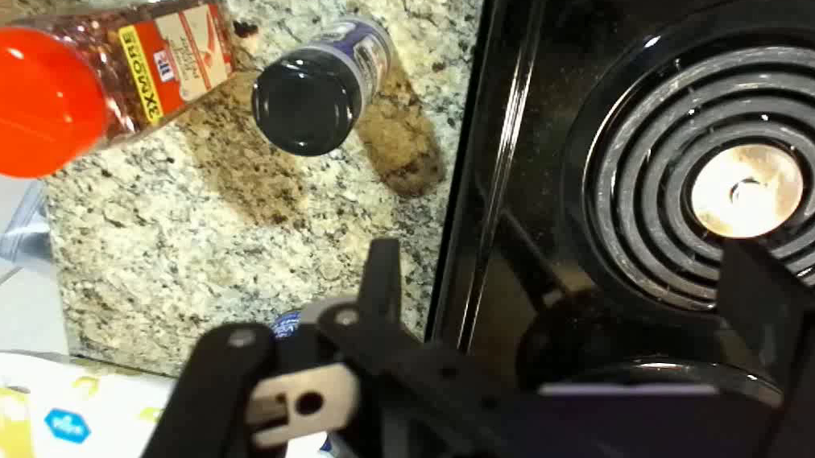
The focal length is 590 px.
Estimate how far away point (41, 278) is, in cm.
44.8
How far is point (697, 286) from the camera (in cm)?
32.6
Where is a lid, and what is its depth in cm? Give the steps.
Position in the image: (18, 91)
Endpoints: (20, 28), (20, 176)
Size in the image = 176 - 28 = 148 px
True size ≈ 5.6 cm
Distance from the camera = focal length · true size / size in the image = 590 · 5.6 / 148 = 22.3 cm
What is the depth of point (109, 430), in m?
0.43
